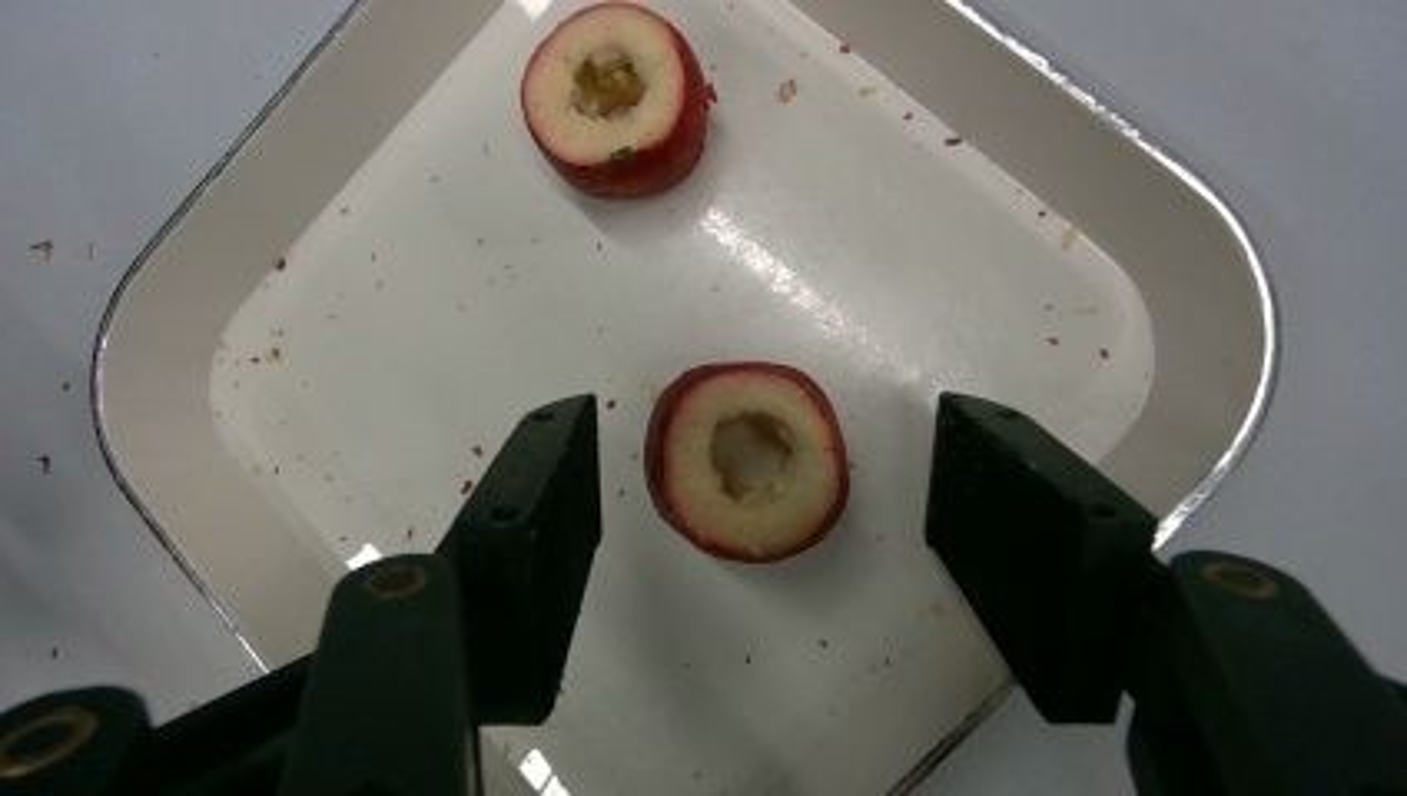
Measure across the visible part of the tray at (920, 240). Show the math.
Real span ≈ 18.5 cm
Opposite edges: (97, 398), (1265, 398)
Span in pixels = 1265 - 97 = 1168 px
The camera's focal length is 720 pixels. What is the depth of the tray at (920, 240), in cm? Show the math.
Depth = focal length * real span / span in pixels = 720 * 18.5 / 1168 = 11.4 cm
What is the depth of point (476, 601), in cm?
6.8
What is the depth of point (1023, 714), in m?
0.113
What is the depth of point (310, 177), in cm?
13.7
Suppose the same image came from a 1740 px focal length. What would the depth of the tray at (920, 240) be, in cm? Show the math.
Depth = focal length * real span / span in pixels = 1740 * 18.5 / 1168 = 27.6 cm
